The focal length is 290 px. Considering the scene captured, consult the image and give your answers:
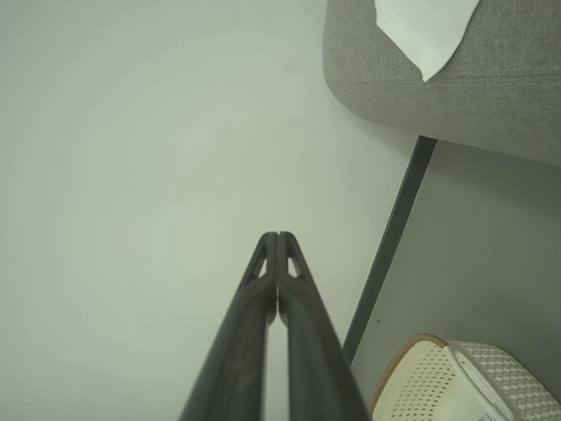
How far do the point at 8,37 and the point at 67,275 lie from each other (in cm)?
41.2

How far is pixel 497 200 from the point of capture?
476 mm

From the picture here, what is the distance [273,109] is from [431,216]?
402 mm

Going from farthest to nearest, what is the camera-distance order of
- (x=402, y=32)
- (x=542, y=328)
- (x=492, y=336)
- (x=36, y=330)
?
1. (x=36, y=330)
2. (x=492, y=336)
3. (x=542, y=328)
4. (x=402, y=32)

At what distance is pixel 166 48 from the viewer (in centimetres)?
46.8

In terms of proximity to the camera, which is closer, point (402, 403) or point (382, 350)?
point (402, 403)

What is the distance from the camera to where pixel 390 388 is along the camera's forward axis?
49.2 centimetres

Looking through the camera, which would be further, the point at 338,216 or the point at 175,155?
the point at 338,216

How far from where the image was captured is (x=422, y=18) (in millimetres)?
202

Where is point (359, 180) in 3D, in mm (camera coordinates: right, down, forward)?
(172, -64, 625)

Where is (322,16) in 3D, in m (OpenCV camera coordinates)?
(0.069, -0.319, 0.487)

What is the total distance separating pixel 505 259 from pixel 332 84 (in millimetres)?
399

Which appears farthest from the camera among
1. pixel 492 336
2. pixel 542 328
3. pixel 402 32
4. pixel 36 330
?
pixel 36 330

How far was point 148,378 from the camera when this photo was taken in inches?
28.34

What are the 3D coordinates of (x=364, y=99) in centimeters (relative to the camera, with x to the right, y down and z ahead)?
(10.2, -13.5, 35.5)

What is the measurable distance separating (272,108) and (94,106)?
0.953 ft

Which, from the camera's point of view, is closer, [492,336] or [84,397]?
[492,336]

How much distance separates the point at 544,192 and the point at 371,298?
0.465 meters

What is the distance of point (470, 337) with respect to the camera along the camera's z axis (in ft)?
1.605

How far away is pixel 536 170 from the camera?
421 mm

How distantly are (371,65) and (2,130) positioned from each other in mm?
557

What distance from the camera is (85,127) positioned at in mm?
486

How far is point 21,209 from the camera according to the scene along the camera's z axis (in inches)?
20.04
